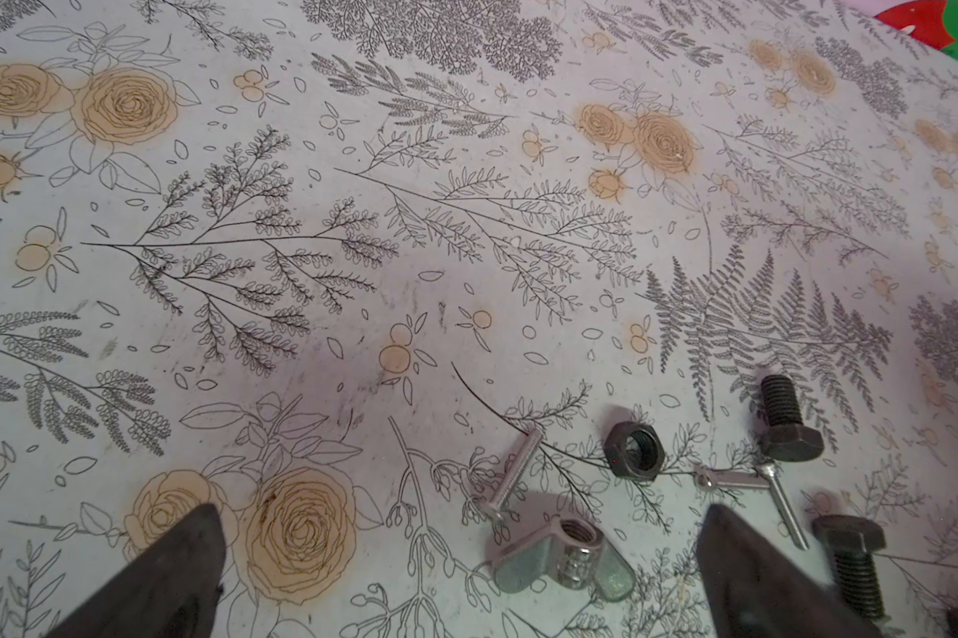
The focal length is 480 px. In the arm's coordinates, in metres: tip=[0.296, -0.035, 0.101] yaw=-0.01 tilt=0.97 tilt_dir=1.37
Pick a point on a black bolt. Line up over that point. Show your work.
Black bolt: at (851, 536)
Going straight down, the gripper lands at: (399, 520)
Offset right in the picture ≈ 0.186 m
Offset up in the picture ≈ -0.006 m
Picture right, in the arm's axes = (cos(yaw), sin(yaw)) = (cos(-0.01), sin(-0.01)) = (1.000, -0.010)
Picture up, in the arm's axes = (-sin(yaw), cos(yaw)) = (0.010, 1.000)
Move = offset right × picture right + offset up × picture up = 0.186 × (1.000, -0.010) + (-0.006) × (0.010, 1.000) = (0.186, -0.008) m
New position = tip + move = (0.296, -0.035) + (0.186, -0.008) = (0.482, -0.043) m
Length of the move = √(0.186² + (-0.008)²) = 0.186 m
Already lined up (within 0.02 m)? 0.186 ≥ 0.02, so no
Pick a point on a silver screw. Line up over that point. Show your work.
Silver screw: at (765, 464)
Going straight down, the gripper lands at: (399, 520)
Offset right in the picture ≈ 0.162 m
Offset up in the picture ≈ 0.020 m
Picture right, in the arm's axes = (cos(yaw), sin(yaw)) = (cos(-0.01), sin(-0.01)) = (1.000, -0.010)
Picture up, in the arm's axes = (-sin(yaw), cos(yaw)) = (0.010, 1.000)
Move = offset right × picture right + offset up × picture up = 0.162 × (1.000, -0.010) + 0.020 × (0.010, 1.000) = (0.162, 0.018) m
New position = tip + move = (0.296, -0.035) + (0.162, 0.018) = (0.458, -0.017) m
Length of the move = √(0.162² + 0.018²) = 0.163 m
Already lined up (within 0.02 m)? 0.163 ≥ 0.02, so no
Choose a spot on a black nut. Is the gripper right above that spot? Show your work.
Black nut: at (635, 453)
Going straight down, the gripper lands at: (399, 520)
Offset right in the picture ≈ 0.099 m
Offset up in the picture ≈ 0.023 m
Picture right, in the arm's axes = (cos(yaw), sin(yaw)) = (cos(-0.01), sin(-0.01)) = (1.000, -0.010)
Picture up, in the arm's axes = (-sin(yaw), cos(yaw)) = (0.010, 1.000)
Move = offset right × picture right + offset up × picture up = 0.099 × (1.000, -0.010) + 0.023 × (0.010, 1.000) = (0.099, 0.022) m
New position = tip + move = (0.296, -0.035) + (0.099, 0.022) = (0.395, -0.013) m
Length of the move = √(0.099² + 0.022²) = 0.101 m
Lined up (within 0.02 m)? 0.101 ≥ 0.02, so no
